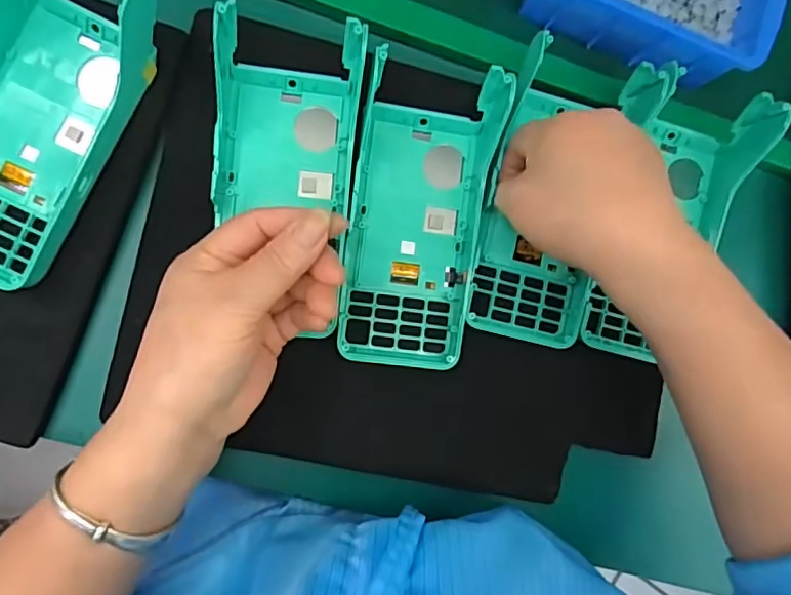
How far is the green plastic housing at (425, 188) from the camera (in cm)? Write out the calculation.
Endpoints: (493, 65), (437, 369)
Actual size ≈ 17.9 cm
Apparent size = √((493 - 437)² + (369 - 65)²) = 309 px
Focal length ≈ 580 px
Depth = focal length · actual size / apparent size = 580 · 17.9 / 309 = 33.6 cm
